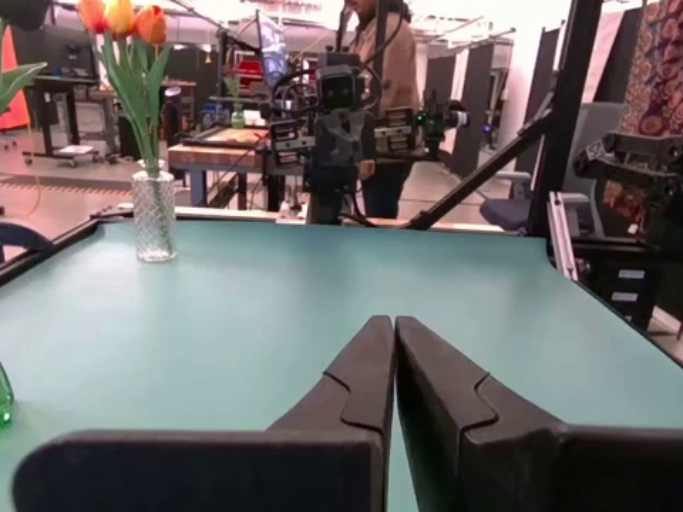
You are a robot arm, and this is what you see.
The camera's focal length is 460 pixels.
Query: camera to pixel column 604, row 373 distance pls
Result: Somewhere near 43.0 cm.
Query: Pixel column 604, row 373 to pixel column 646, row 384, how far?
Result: Close to 3.6 cm.
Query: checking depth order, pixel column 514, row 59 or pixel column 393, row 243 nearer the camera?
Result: It looks like pixel column 393, row 243 is nearer.
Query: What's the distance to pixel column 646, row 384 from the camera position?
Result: Depth: 41.6 cm.
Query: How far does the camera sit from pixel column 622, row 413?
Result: Roughly 37.5 cm.
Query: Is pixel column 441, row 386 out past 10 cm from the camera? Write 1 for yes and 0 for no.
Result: 0
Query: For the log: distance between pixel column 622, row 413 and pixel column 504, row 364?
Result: roughly 10.3 cm
